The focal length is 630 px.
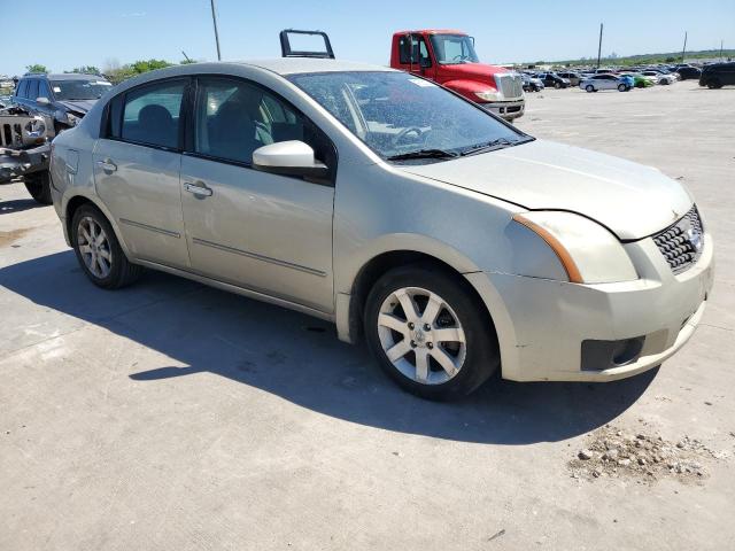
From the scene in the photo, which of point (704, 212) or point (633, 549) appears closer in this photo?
point (633, 549)

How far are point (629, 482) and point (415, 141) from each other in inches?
80.7

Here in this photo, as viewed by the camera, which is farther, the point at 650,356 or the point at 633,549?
the point at 650,356

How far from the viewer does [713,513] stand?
7.93ft

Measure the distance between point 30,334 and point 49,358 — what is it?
0.51m

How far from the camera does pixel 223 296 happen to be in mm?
4895

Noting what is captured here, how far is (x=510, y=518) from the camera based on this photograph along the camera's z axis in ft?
7.98

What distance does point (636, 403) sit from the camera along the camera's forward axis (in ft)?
10.5

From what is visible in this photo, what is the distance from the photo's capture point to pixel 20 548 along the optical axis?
238cm

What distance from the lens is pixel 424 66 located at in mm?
14852

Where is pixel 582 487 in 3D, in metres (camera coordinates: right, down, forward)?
(0.88, 0.87, 2.60)

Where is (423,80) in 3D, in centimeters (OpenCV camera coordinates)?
(39, -137, 447)

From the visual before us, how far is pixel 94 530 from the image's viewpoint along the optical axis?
244 cm

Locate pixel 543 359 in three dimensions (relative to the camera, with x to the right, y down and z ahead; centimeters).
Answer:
(80, 39, 290)

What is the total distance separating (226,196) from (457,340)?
5.46 feet

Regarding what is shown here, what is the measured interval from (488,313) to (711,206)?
17.4 ft

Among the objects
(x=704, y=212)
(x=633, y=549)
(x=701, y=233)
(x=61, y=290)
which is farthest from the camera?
(x=704, y=212)

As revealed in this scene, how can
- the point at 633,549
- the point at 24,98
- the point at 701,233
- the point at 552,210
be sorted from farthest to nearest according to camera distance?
the point at 24,98 → the point at 701,233 → the point at 552,210 → the point at 633,549

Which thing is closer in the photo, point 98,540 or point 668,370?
point 98,540

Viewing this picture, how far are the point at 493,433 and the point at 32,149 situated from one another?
7.55 metres

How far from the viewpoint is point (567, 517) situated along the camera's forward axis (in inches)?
95.6

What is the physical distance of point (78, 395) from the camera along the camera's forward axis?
3.48 meters

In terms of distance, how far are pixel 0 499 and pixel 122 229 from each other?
7.78 feet
